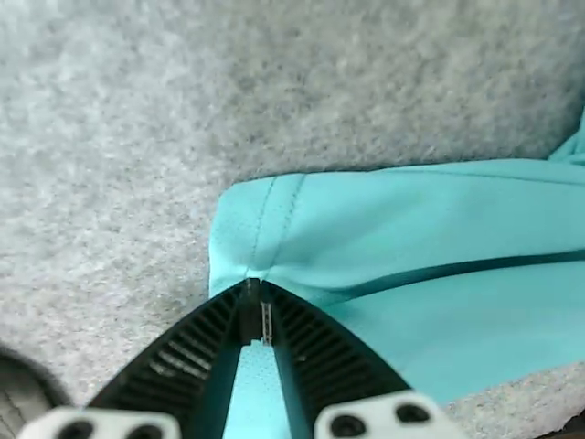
[request] How far does the spot at pixel <353, 253> lie from the point of view of this shot (mm)?
[reply] Around 134 mm.
[request] how much farther is the spot at pixel <230, 171> compared to the spot at pixel <381, 25>
Give it in mm.
[reply] Around 24 mm.
[request] depth from camera for the spot at pixel <263, 203>
Give it in mm.
[reply] Around 125 mm.
[request] What distance separates the spot at pixel <353, 253> from the spot at pixel <381, 25> (mm)?
[reply] Around 67 mm.
